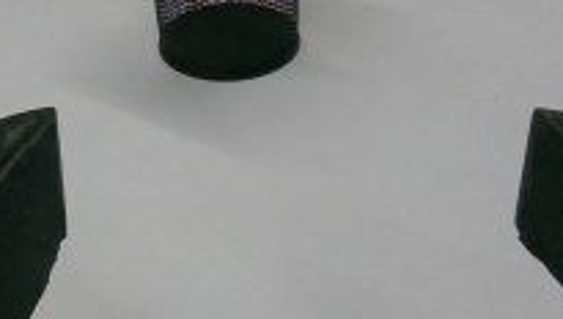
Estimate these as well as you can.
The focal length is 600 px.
Query: I need to know which of point (254,248) and point (454,125) is farther from the camera. Reply in plain English.
Result: Of point (254,248) and point (454,125), the one with the larger depth is point (454,125).
Query: Can you tell how far point (374,292) is from the camera? No need to be exact. Reply in plain English.
Result: Point (374,292) is at a depth of 9 inches.
Query: Point (435,262) closer than 4 inches to the lens? True or false?
Result: false
Query: Point (438,257) is less than 18 inches from camera, true? True or false?
Result: true
